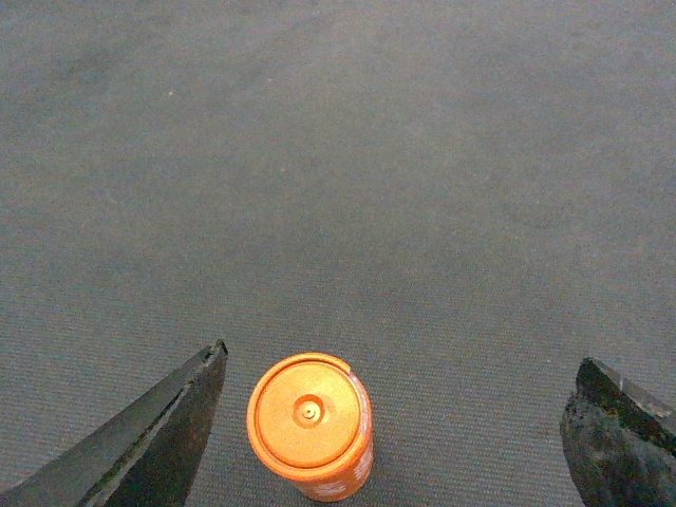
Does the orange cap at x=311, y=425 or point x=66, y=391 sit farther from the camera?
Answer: point x=66, y=391
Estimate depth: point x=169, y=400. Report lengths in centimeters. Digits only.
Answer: 8.0
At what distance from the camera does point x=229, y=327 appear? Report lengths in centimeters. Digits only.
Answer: 27.1
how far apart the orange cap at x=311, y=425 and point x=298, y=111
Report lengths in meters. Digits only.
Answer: 0.346
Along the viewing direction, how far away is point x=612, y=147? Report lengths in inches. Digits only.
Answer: 14.6
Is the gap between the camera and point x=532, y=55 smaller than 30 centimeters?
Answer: No
